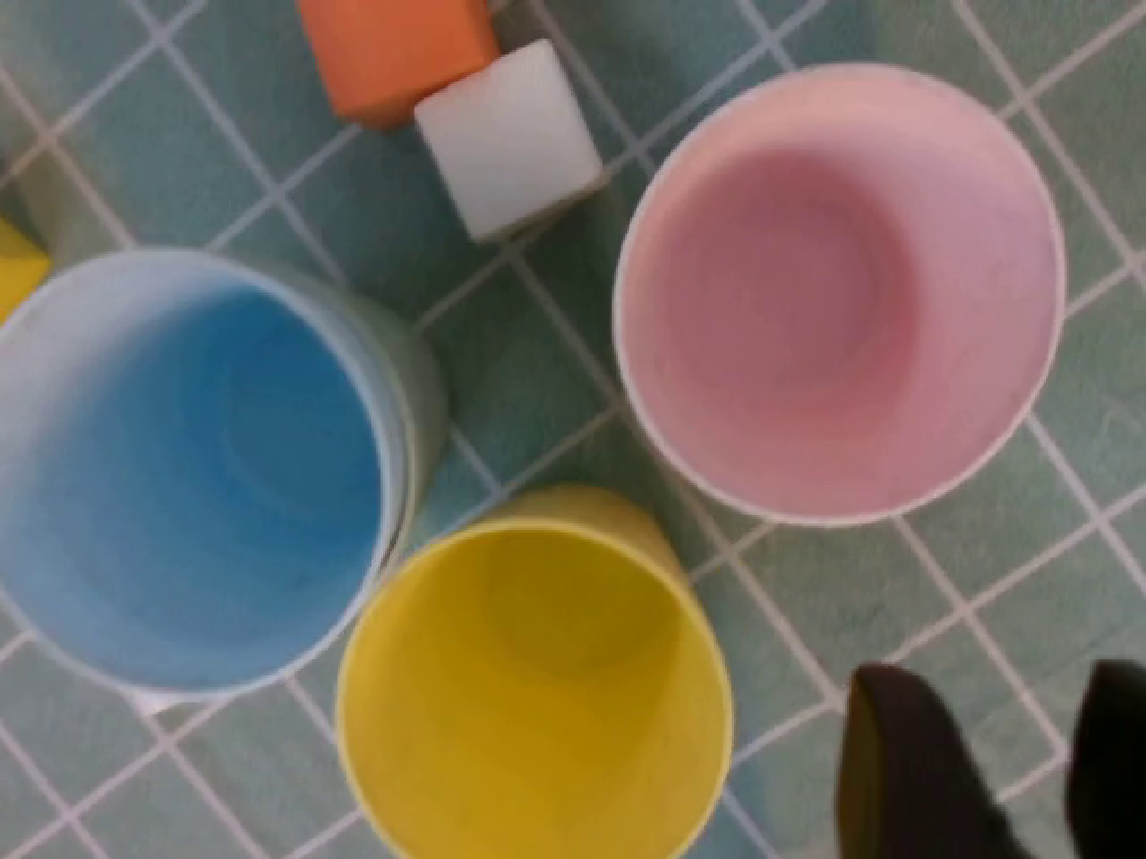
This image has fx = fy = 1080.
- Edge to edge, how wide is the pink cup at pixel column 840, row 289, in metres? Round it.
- 0.08 metres
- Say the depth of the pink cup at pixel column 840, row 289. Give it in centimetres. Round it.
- 26 centimetres
